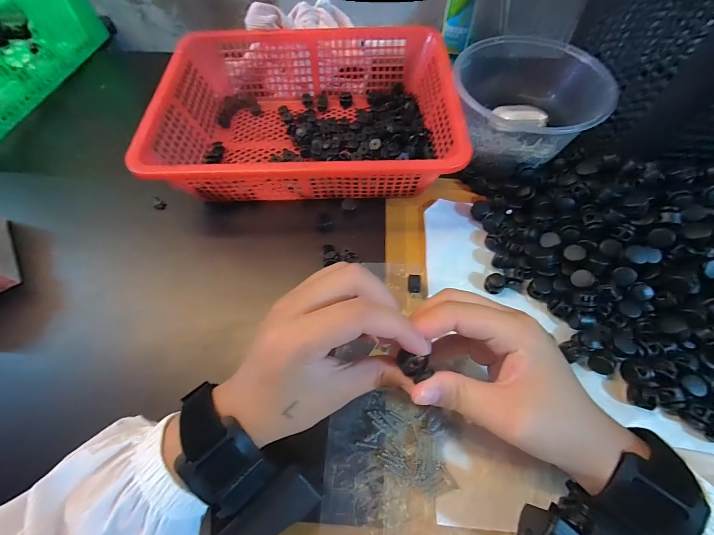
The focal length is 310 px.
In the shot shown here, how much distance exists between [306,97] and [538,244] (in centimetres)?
32.7

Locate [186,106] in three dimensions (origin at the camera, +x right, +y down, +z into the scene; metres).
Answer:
(-0.187, -0.177, 0.343)

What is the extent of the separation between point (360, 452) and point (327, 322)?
0.134 metres

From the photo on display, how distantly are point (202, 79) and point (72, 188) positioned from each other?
27.3cm

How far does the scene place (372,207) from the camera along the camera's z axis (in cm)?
33.3

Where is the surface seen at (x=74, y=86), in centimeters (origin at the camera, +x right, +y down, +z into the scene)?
(-39.9, -25.6, 44.1)

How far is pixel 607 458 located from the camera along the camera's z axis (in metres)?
0.164

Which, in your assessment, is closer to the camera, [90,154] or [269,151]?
[269,151]

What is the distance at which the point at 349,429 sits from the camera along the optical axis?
23.6 cm

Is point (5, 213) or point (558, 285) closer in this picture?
point (558, 285)

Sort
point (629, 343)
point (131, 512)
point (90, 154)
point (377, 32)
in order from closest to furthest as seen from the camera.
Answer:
point (131, 512), point (629, 343), point (377, 32), point (90, 154)

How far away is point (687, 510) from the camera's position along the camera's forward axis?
0.484 feet

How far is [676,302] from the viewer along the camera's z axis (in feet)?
0.806

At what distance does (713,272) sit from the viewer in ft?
0.788

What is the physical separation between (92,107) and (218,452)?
1.804 feet

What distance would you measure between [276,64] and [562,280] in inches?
15.69

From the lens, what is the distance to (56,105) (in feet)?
1.401

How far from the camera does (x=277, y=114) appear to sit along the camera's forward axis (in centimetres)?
39.8

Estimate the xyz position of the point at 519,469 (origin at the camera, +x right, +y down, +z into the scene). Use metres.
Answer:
(0.115, 0.143, 0.221)

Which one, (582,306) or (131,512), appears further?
(582,306)

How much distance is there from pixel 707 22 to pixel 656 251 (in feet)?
0.538

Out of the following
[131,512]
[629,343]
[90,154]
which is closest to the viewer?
[131,512]

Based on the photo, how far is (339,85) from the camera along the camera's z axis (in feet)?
1.325
